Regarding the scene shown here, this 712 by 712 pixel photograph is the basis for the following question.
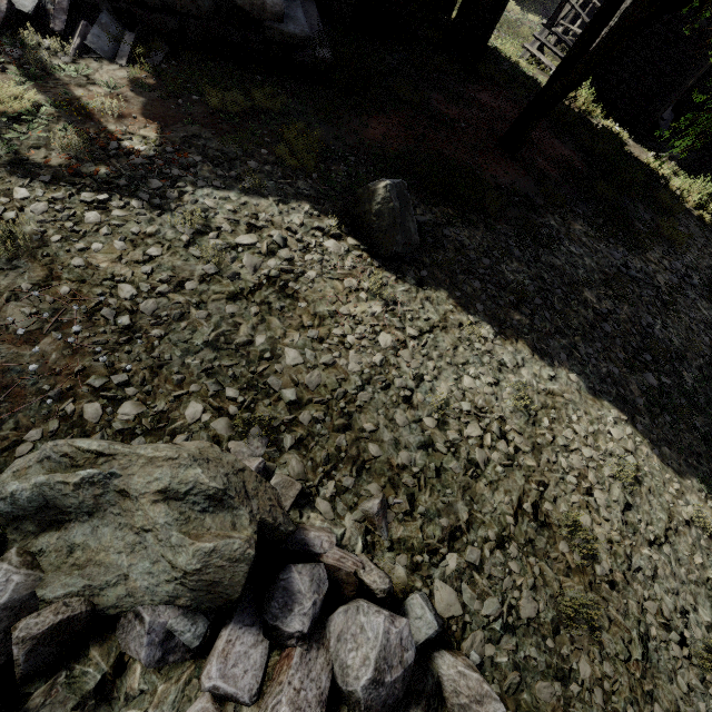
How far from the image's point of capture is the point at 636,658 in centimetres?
354

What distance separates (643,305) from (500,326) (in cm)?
409

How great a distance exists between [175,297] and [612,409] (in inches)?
240

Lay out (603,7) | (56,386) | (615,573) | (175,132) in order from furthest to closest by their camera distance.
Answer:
(603,7), (175,132), (615,573), (56,386)

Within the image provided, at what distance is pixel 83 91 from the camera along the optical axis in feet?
16.8

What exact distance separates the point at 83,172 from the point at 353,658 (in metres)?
5.75

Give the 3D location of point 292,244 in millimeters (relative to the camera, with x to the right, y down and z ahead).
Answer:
(-868, -1516, 4828)

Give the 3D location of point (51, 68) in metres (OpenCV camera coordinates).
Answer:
(-4.34, -4.11, 5.08)

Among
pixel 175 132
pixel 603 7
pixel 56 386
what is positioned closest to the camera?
pixel 56 386

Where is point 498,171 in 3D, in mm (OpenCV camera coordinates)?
(3186, -4103, 7934)

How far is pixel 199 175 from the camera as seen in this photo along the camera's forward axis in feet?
16.3

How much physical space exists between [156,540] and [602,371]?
6.24 m

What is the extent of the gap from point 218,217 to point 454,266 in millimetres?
3566

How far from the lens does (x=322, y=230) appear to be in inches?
201

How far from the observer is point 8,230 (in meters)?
3.64

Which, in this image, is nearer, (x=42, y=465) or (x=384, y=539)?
(x=42, y=465)

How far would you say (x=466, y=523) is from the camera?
3641 millimetres

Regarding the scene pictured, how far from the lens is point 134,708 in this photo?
2016mm

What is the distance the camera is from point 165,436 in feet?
10.3

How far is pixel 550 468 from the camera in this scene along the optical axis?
4.35 metres

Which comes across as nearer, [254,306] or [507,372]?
[254,306]

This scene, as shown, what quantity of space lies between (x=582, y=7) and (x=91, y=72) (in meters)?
19.2

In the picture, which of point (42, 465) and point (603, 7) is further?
point (603, 7)
